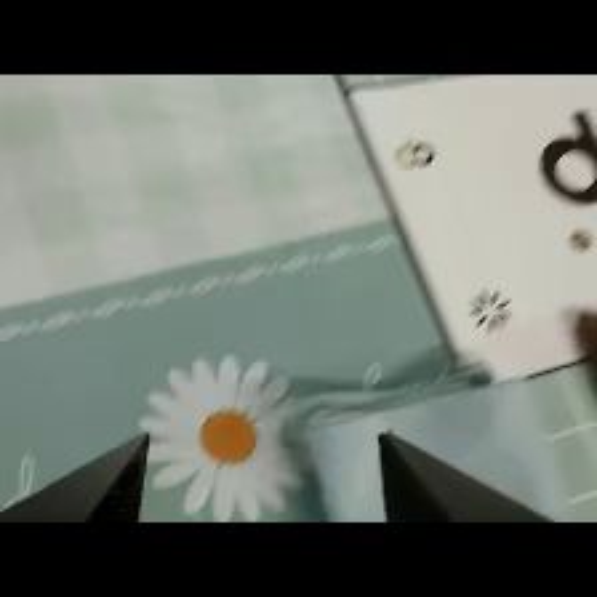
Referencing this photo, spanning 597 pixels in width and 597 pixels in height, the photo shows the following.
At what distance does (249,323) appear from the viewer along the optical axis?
1.511 feet

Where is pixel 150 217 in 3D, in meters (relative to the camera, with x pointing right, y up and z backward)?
(-0.084, 0.088, -0.470)

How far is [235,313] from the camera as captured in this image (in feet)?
1.512

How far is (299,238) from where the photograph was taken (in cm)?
48.3

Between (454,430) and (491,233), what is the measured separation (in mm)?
186

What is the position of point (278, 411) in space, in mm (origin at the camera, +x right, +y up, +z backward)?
(14, -59, -451)

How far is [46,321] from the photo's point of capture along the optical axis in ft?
1.431

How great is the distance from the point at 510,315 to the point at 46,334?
1.188 ft

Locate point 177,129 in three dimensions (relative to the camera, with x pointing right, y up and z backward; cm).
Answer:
(-6.5, 16.1, -48.4)

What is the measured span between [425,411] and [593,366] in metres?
0.183

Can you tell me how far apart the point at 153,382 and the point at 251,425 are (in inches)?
3.06

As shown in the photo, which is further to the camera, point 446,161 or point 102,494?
point 446,161

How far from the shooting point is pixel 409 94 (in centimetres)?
52.5

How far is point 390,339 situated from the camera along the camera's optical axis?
478 millimetres

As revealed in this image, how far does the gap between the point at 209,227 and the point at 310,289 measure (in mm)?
92

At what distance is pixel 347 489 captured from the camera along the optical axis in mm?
398

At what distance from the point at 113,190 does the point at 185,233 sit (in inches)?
2.52

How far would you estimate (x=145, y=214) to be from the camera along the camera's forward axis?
1.542ft

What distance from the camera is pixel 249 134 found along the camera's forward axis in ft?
1.619

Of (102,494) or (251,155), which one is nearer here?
(102,494)

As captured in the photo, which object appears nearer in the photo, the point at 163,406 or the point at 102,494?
the point at 102,494
